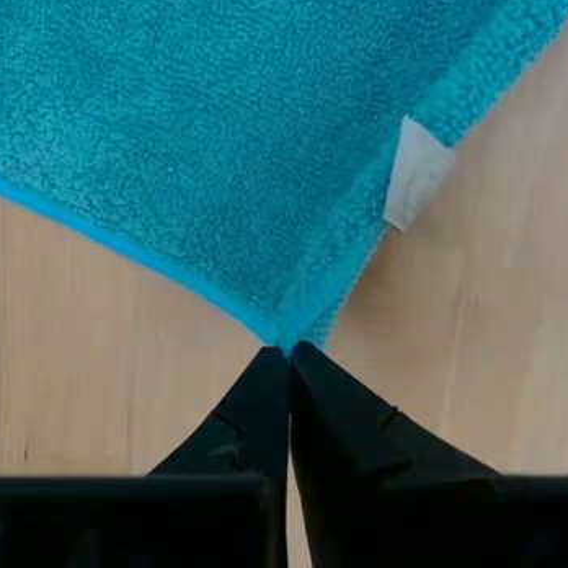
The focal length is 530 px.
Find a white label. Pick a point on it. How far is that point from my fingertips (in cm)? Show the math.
Where the fingertips would meet: at (274, 372), depth ≈ 11.0 cm
White label: at (417, 170), depth ≈ 13.5 cm
Forward = object depth − fingertip depth = 13.5 − 11.0 = 2.5 cm
Right of the fingertips ≈ 3.9 cm
Down from the fingertips ≈ -4.7 cm
Distance = √(forward² + right² + down²) = √(2.5² + 3.9² + (-4.7)²) = 6.6 cm
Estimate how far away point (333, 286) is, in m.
0.140
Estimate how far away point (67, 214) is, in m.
0.153
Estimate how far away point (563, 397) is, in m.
0.149
